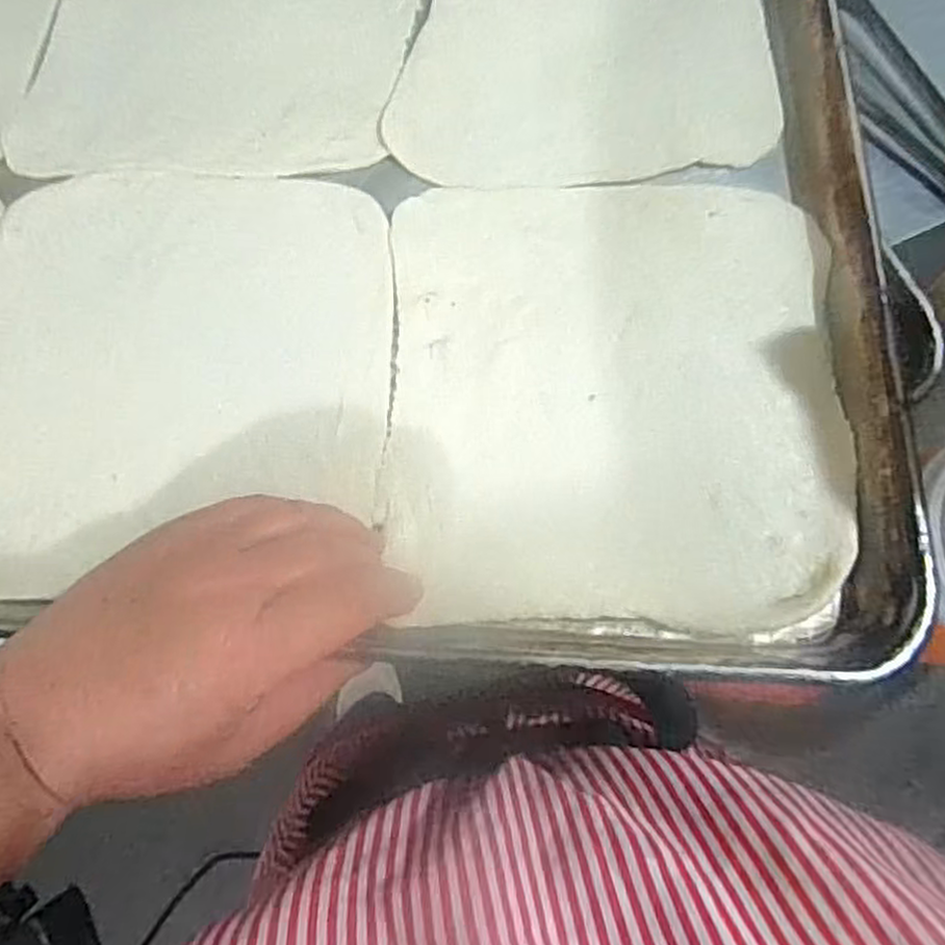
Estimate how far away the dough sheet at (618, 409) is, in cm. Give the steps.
Edges: (384, 456), (855, 456)
Actual size: about 20.2 cm
Size in pixels = 855 - 384 = 471 px
Focal length: about 730 px
Depth = focal length * actual size / size in pixels = 730 * 20.2 / 471 = 31.3 cm
